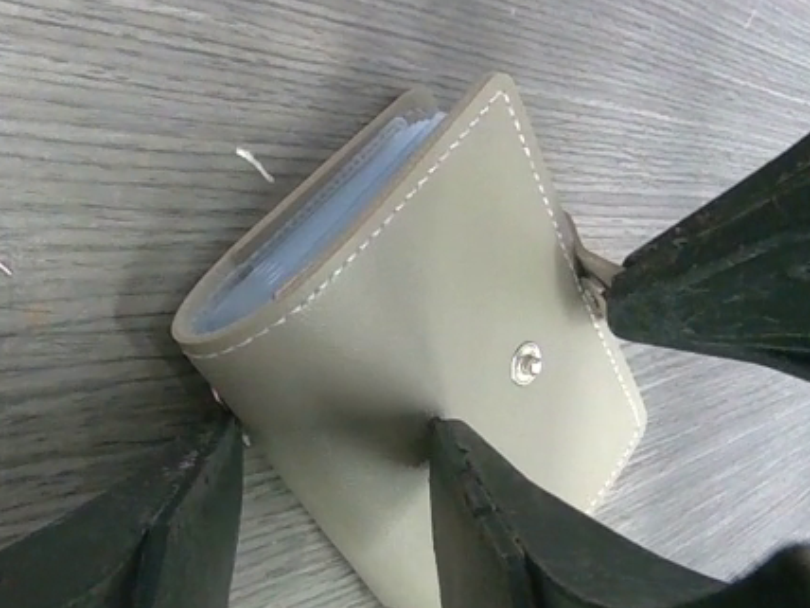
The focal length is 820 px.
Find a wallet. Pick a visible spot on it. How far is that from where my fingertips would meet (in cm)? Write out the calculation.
Where the fingertips would meet: pixel (332, 436), depth ≈ 14.9 cm
Wallet: pixel (394, 313), depth ≈ 13.9 cm
Ahead = object depth - fingertip depth = 13.9 - 14.9 = -1.0 cm
Right of the fingertips ≈ 1.1 cm
Down from the fingertips ≈ -2.2 cm
Straight-line distance = √(ahead² + right² + down²) = √((-1.0)² + 1.1² + (-2.2)²) = 2.7 cm
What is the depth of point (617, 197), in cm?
23.8
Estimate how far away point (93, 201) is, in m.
0.127
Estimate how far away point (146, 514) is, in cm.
9.6
